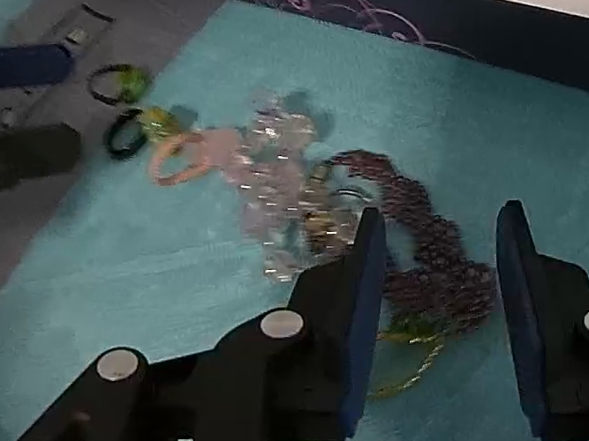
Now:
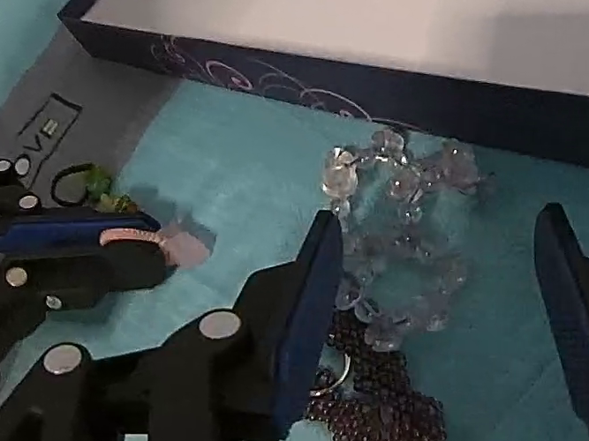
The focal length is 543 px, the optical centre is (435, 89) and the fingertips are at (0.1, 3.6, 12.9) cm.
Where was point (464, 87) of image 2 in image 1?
[515, 9]
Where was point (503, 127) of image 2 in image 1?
[538, 50]
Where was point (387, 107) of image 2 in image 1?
[444, 28]
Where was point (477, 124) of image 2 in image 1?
[515, 47]
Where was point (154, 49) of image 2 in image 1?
out of view
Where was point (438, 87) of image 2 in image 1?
[491, 9]
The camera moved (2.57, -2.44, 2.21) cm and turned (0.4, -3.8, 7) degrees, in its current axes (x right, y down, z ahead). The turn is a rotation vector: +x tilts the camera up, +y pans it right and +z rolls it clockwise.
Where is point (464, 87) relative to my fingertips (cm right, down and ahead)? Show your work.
Same point in image 1: (515, 9)
Lens distortion: small
With the camera's turn undone = (515, 9) rotated by (-0.4, 3.8, -7) degrees = (542, 1)
Shift in y = 1 - 87 = -86 px
Pixels from centre = 1 - 89 = -88 px
Depth = (focal length * move down - pixels from centre * move ahead) / shift = (543 * (-2.44) - (-88) * 2.21) / (-86) = (-1324.92 - (-194.48)) / (-86) = -1130.44 / (-86) = 13.1 cm
Right of the camera = (x - centre x) * depth / focal length = (464 - 435) * 13.1 / 543 = 0.7 cm
Down from the camera = (y - centre y) * depth / focal length = (87 - 89) * 13.1 / 543 = 0.0 cm
From the fingertips = (right, down, depth) - fingertips = (0.7, 0.0, 13.1) - (0.1, 3.6, 12.9) = (0.6, -3.6, 0.2) cm
Would the fingertips close on that exact spot? no
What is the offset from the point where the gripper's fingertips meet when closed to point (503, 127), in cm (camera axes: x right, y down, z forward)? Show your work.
Same point in image 1: (538, 50)
Lens distortion: small
With the camera's turn undone = (538, 50) rotated by (-0.4, 3.8, -7) degrees = (570, 39)
Shift in y = 39 - 127 = -88 px
Pixels from centre = 39 - 89 = -50 px
Depth = (focal length * move down - pixels from centre * move ahead) / shift = (543 * (-2.44) - (-50) * 2.21) / (-88) = (-1324.92 - (-110.5)) / (-88) = -1214.42 / (-88) = 13.8 cm
Right of the camera = (x - centre x) * depth / focal length = (503 - 435) * 13.8 / 543 = 1.7 cm
Down from the camera = (y - centre y) * depth / focal length = (127 - 89) * 13.8 / 543 = 1.0 cm
From the fingertips = (right, down, depth) - fingertips = (1.7, 1.0, 13.8) - (0.1, 3.6, 12.9) = (1.6, -2.6, 0.9) cm
Would the fingertips close on that exact spot? no
